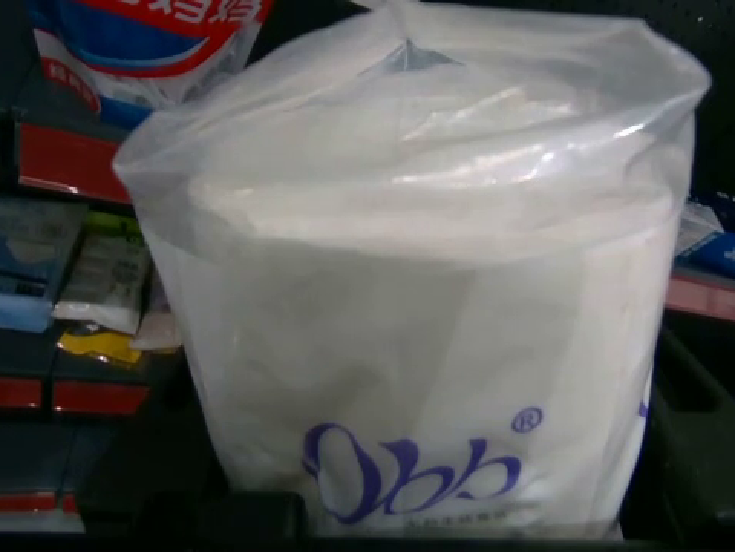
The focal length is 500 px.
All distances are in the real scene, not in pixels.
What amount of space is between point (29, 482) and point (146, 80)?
2.803 ft

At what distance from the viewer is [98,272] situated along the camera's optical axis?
687 mm

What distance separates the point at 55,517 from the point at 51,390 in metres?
0.41

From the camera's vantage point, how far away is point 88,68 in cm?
32.5

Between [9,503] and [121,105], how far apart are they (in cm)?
85.2

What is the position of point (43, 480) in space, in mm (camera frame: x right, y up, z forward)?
(-564, -356, 891)

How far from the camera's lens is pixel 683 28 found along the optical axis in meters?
0.67

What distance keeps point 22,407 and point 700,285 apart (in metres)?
0.82

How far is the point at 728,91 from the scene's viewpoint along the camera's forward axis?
74.6cm

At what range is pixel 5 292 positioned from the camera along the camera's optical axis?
621 mm

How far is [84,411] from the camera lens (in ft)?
2.18

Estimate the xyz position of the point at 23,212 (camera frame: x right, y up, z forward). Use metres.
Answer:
(-0.460, 0.085, 0.684)

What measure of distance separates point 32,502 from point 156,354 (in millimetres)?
451

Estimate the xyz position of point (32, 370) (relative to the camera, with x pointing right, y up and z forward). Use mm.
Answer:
(-413, -116, 632)

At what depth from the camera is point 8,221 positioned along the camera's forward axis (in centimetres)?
66.9

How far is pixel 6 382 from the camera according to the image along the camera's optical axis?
62.1 centimetres

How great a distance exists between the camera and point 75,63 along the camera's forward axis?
33.0 cm
